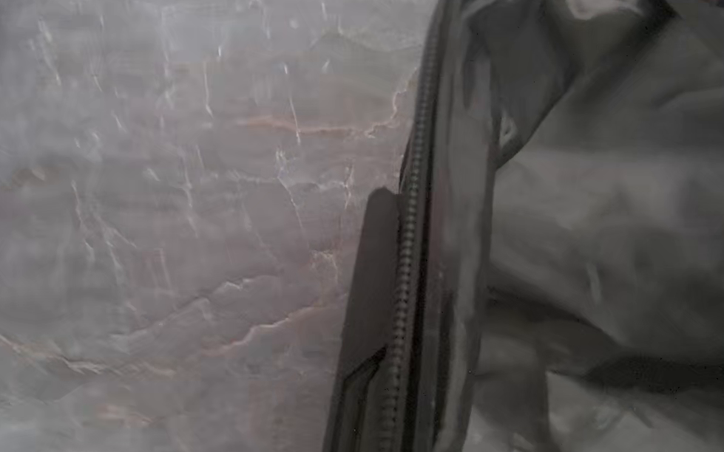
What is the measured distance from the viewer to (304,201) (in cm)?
23.2

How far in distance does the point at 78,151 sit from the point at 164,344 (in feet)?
0.30

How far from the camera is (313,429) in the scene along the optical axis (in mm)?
192

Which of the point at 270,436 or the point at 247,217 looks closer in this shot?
the point at 270,436

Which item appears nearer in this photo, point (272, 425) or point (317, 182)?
point (272, 425)

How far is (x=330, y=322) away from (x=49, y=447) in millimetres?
115

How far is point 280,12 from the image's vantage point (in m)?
0.27

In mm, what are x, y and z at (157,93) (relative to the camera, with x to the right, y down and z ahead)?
(-95, -56, 243)

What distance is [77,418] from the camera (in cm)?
18.3

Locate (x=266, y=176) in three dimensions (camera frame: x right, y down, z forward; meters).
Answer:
(-0.044, -0.020, 0.235)

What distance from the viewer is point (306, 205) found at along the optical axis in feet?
0.76

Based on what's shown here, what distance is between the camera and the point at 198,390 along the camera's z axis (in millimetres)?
193

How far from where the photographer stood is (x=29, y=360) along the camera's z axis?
18.8 cm

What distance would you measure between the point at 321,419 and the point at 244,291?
0.199ft

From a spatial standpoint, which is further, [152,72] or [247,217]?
[152,72]

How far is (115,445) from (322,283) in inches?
3.95

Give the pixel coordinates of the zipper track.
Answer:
(407, 292)

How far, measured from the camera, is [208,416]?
189 millimetres
